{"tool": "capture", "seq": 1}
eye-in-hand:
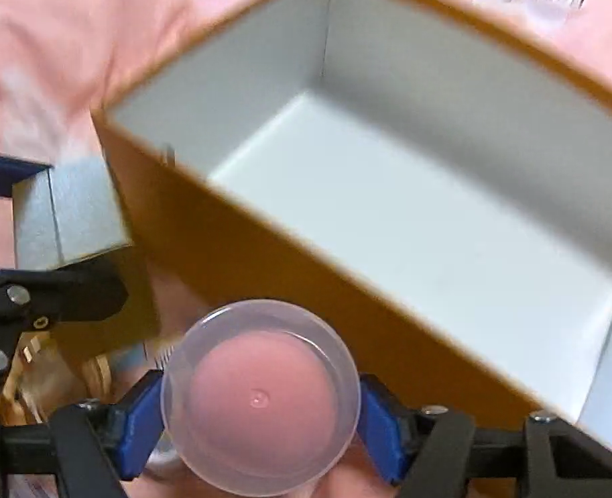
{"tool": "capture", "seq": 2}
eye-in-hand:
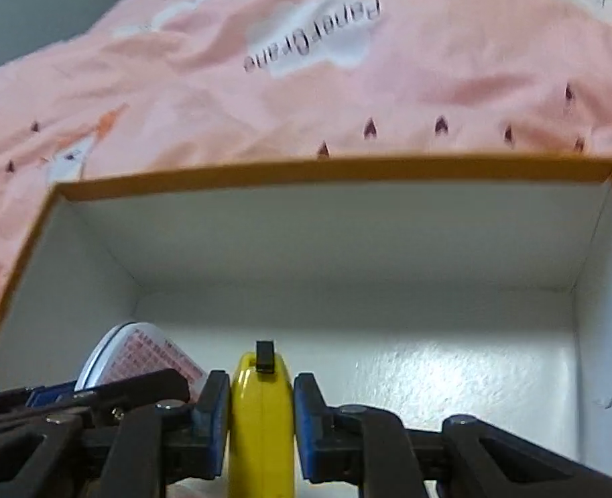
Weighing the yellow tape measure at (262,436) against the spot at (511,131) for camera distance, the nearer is the yellow tape measure at (262,436).
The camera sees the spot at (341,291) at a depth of 12.0 inches.
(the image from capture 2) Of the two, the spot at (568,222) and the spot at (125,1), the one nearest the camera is the spot at (568,222).
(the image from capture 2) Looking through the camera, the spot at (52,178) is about 17.5 inches away.
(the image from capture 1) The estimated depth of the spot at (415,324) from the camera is 6.5 inches.
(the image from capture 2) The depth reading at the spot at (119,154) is 17.4 inches.
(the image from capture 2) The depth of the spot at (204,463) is 3.6 inches.
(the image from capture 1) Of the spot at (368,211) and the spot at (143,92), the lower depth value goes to the spot at (143,92).
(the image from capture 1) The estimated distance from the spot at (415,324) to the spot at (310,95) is 10.8 inches.
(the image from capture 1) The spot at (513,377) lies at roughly 11.1 inches from the camera.
